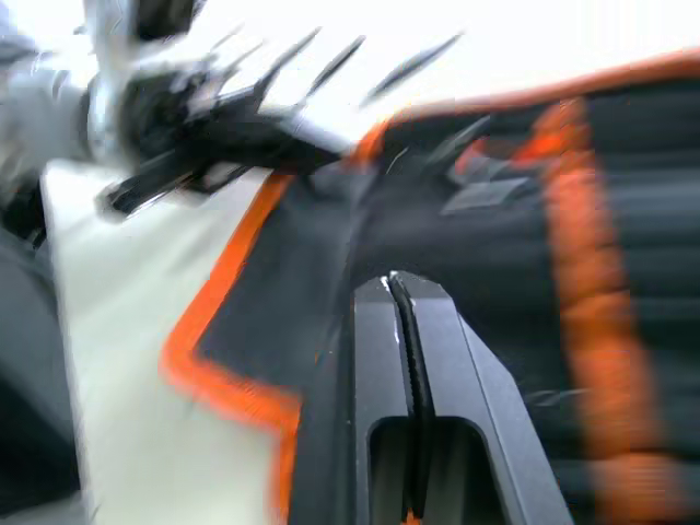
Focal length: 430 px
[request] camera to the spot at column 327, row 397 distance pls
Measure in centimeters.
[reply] Around 6.3cm.
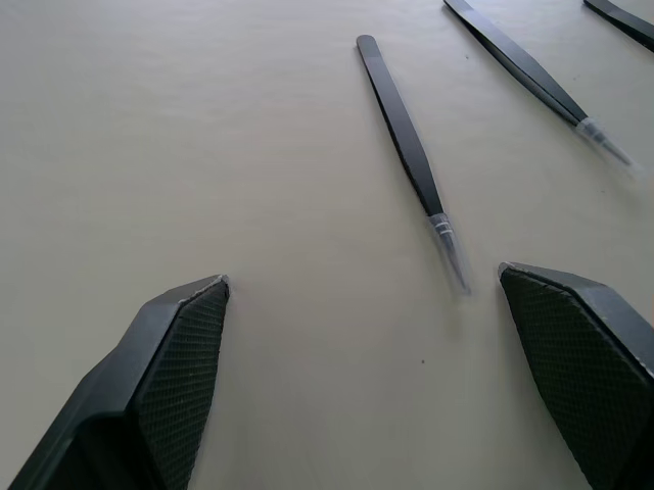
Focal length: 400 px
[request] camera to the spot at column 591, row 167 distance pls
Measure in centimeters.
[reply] Around 12.5cm.
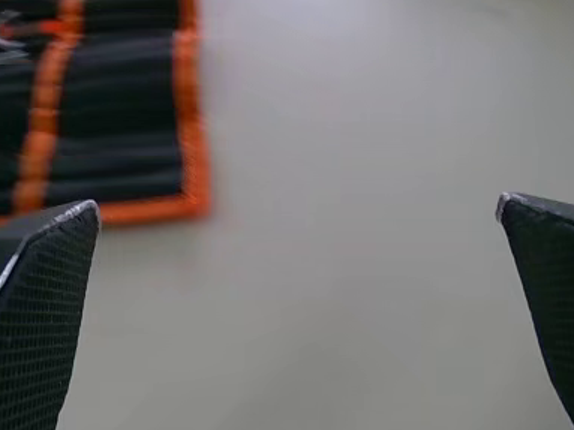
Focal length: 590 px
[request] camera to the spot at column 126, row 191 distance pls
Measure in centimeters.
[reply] Around 22.2cm.
